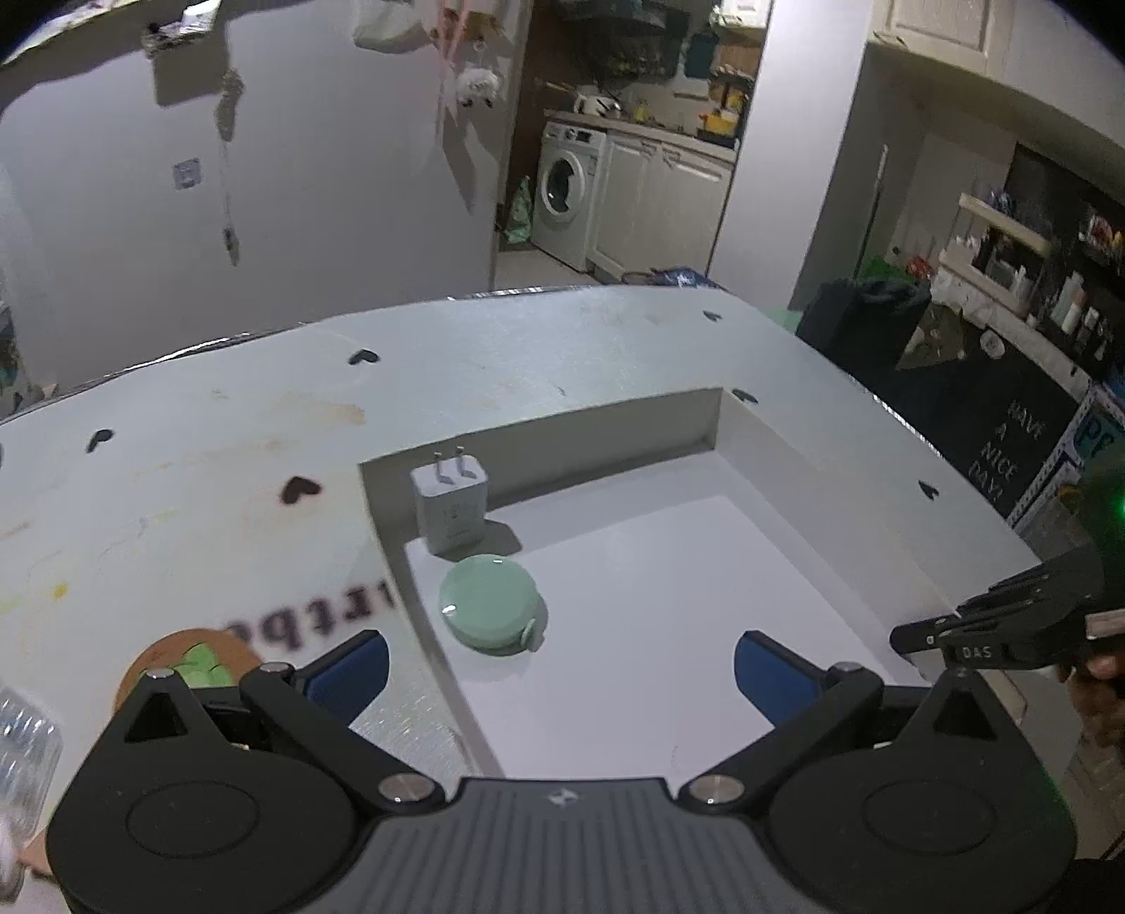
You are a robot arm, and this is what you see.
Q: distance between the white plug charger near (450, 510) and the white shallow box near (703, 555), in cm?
The distance is about 15.5 cm.
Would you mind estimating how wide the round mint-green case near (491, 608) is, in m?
I'd put it at 0.051 m.
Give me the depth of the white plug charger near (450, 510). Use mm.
The depth is 271 mm.
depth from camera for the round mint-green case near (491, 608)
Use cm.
Maybe 25.3 cm.
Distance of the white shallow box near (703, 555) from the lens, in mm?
317 mm.
